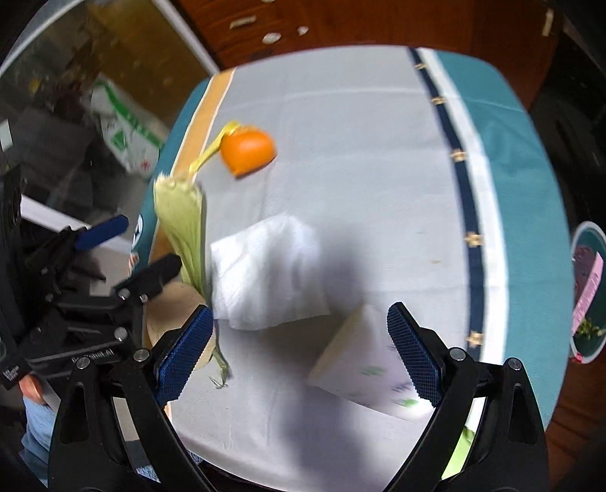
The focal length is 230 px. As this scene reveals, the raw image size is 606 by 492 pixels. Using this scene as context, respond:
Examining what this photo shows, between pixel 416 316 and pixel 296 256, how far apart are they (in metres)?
0.117

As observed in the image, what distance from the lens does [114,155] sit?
76.0cm

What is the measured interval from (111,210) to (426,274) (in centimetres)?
159.1

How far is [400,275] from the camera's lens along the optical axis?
7.04 inches

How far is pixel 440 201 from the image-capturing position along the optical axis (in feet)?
0.604

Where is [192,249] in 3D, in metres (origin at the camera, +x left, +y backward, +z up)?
(0.114, -0.232, -0.007)

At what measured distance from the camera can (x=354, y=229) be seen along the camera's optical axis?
20.0 cm

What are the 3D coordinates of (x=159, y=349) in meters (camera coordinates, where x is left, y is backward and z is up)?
(0.054, -0.071, -0.041)

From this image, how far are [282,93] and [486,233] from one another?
11.93 inches

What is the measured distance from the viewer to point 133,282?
0.109 m

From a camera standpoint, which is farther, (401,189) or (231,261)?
(231,261)

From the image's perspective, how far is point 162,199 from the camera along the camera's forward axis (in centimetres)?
23.0

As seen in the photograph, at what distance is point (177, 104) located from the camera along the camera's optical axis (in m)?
1.011

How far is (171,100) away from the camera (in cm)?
97.4

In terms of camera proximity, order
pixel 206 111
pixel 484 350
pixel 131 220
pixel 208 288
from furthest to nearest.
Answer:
pixel 131 220
pixel 206 111
pixel 208 288
pixel 484 350

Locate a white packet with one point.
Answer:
(363, 359)

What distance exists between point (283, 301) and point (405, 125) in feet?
0.737

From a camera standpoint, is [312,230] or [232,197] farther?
[232,197]

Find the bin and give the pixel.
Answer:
(586,291)
